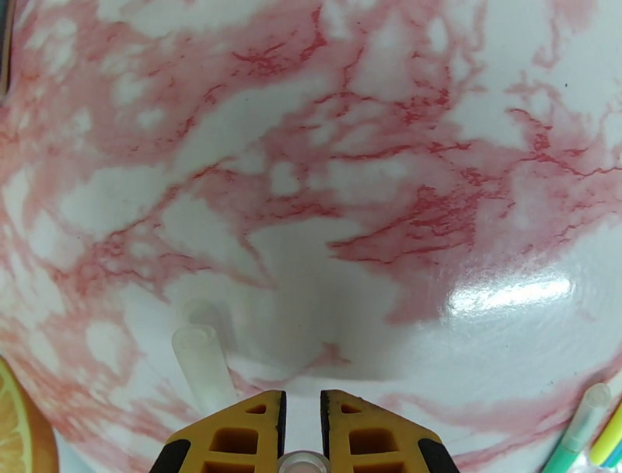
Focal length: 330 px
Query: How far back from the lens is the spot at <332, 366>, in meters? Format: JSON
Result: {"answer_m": 0.098}
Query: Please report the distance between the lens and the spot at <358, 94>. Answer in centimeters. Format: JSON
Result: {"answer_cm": 6.7}
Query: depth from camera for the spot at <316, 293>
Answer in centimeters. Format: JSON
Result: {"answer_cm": 8.8}
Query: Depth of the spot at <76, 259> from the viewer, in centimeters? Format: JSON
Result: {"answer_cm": 10.7}
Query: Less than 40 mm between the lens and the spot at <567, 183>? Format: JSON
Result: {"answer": false}
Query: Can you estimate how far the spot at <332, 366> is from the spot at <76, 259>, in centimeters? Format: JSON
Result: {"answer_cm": 10.4}
